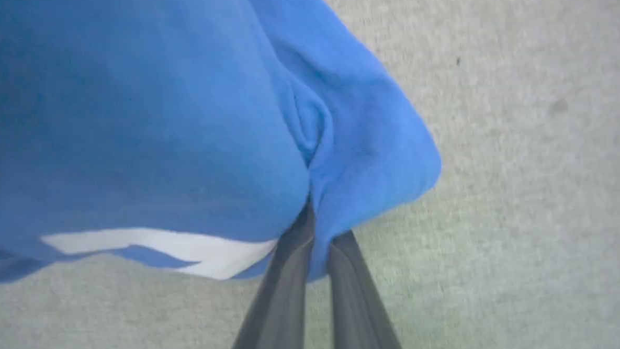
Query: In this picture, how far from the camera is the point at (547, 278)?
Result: About 98 mm.
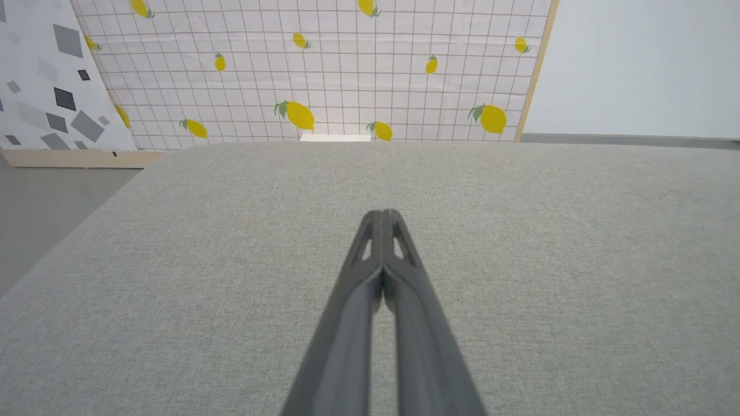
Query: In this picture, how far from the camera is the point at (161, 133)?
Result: About 901 mm.
